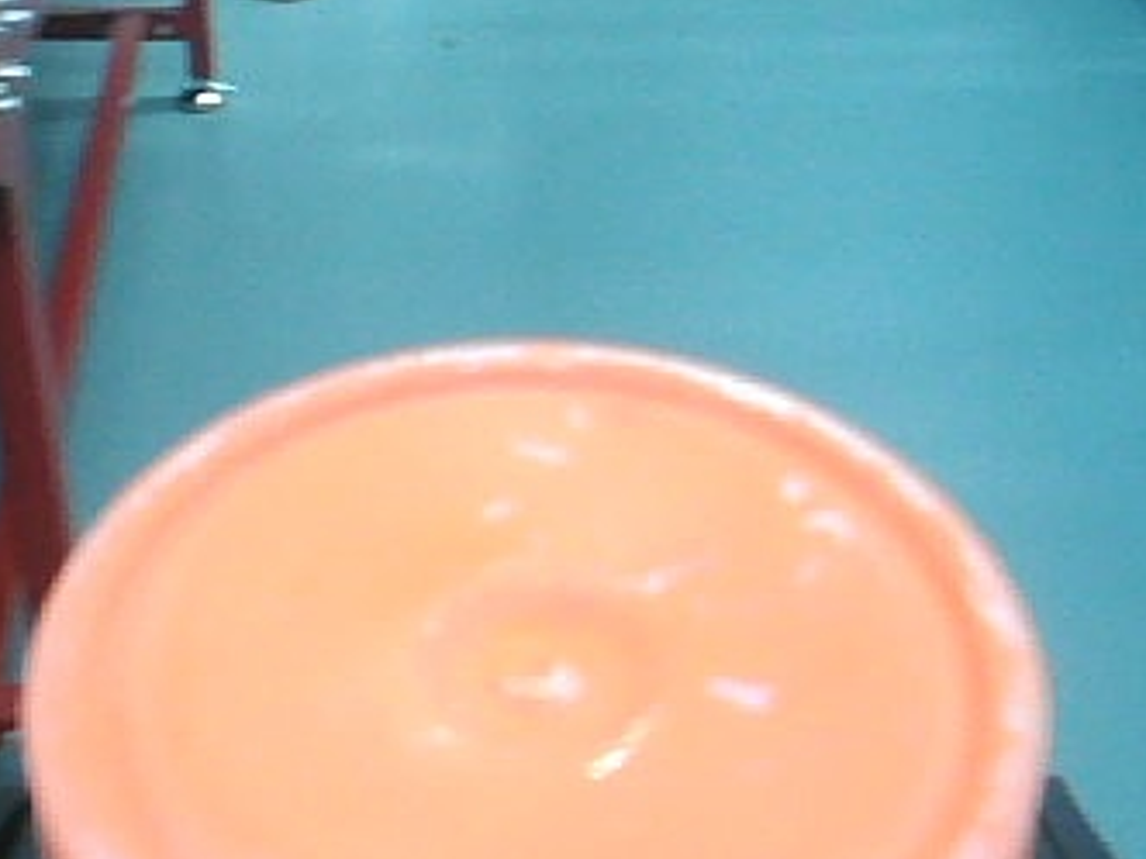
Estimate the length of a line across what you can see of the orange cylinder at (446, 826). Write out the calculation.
Actual size ≈ 4.8 cm
Edges: (36, 826), (1037, 826)
Size in pixels = 1037 - 36 = 1001 px
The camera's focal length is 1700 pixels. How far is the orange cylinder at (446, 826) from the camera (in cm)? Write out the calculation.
Depth = focal length * actual size / size in pixels = 1700 * 4.8 / 1001 = 8.2 cm
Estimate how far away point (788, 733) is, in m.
0.086
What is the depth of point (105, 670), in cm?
8.9
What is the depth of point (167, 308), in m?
1.979
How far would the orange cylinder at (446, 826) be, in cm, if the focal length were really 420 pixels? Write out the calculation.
Depth = focal length * actual size / size in pixels = 420 * 4.8 / 1001 = 2.0 cm
